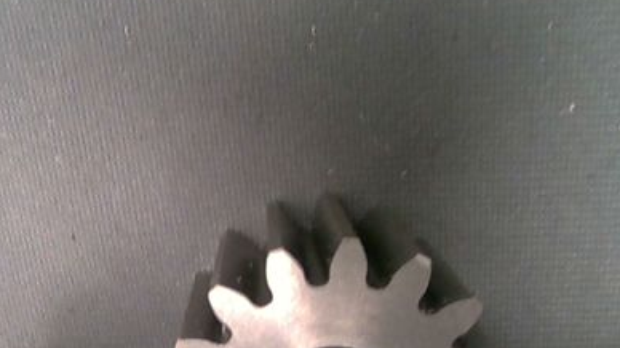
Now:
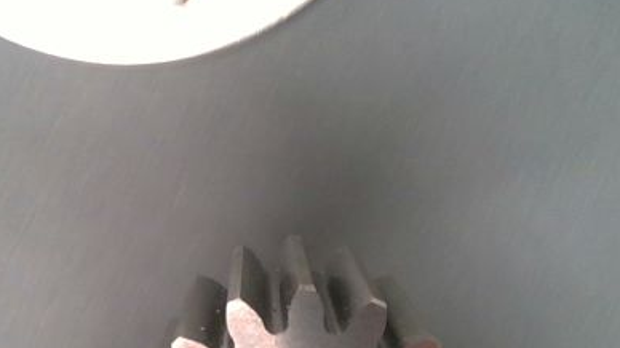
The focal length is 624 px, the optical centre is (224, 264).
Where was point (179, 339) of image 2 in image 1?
moved
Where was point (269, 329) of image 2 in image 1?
moved
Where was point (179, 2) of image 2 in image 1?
out of view
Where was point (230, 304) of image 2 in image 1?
moved
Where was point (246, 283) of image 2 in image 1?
on the gripper
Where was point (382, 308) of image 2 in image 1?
on the gripper
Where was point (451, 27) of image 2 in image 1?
out of view
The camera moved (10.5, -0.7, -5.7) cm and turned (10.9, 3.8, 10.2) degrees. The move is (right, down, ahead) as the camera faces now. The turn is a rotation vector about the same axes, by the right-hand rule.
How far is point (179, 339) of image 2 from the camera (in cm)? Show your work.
In image 1: it moved, so can't triangulate
Depth by eye ≈ 7.6 cm
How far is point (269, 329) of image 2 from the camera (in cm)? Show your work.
In image 1: it moved, so can't triangulate
Depth by eye ≈ 7.6 cm
